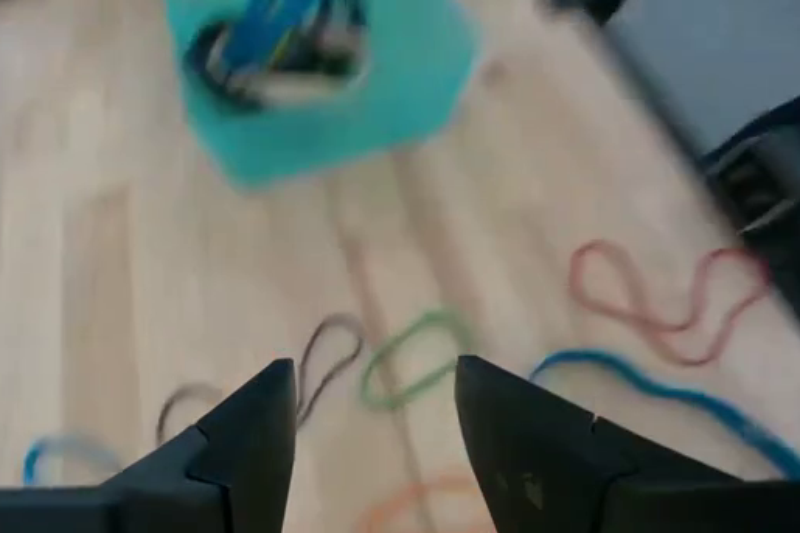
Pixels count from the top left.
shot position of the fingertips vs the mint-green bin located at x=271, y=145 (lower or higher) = lower
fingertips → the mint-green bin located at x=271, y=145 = 24 cm
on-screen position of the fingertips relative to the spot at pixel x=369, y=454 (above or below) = above
